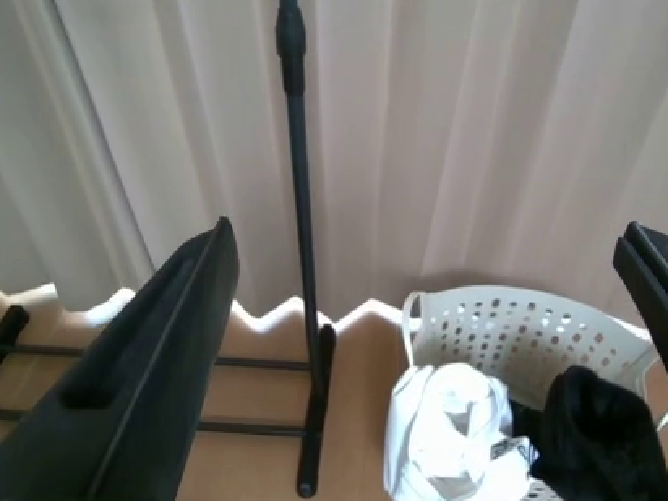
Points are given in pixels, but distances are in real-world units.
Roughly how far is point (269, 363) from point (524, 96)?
0.799m

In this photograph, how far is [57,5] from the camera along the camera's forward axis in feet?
2.763

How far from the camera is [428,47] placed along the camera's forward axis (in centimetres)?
83.7

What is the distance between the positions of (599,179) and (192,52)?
2.485ft

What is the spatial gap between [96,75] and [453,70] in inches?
23.16

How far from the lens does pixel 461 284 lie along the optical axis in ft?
4.018

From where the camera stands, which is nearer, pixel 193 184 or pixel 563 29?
pixel 563 29

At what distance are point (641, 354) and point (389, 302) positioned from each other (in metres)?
0.605

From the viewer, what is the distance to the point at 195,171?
3.589ft

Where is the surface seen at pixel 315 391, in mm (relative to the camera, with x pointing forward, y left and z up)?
(1137, 37, -305)

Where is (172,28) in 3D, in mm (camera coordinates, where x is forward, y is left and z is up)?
(875, 253, 354)

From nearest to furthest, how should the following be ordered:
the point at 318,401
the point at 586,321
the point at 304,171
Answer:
the point at 304,171 < the point at 586,321 < the point at 318,401

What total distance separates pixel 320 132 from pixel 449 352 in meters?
0.525

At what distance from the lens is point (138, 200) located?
109.9cm

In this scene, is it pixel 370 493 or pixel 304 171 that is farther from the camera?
pixel 370 493

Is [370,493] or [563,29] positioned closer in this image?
[563,29]

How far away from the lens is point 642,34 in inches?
29.89

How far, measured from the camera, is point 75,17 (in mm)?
852

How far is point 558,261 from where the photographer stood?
112.1 cm

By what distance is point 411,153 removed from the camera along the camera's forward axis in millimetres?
988

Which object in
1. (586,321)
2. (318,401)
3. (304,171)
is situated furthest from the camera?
(318,401)

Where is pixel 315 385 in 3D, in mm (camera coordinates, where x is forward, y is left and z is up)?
(1110, 36, -284)

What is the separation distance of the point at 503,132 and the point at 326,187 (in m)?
0.345
